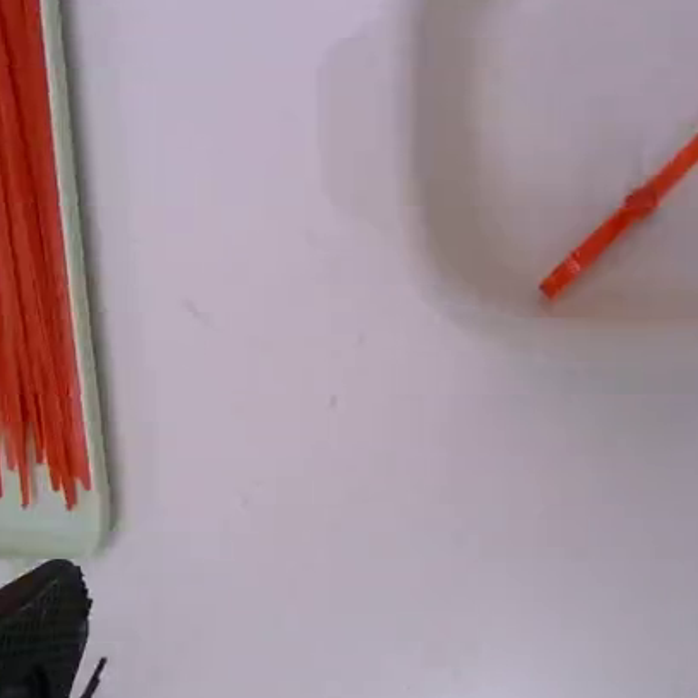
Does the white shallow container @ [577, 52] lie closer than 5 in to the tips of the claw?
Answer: no
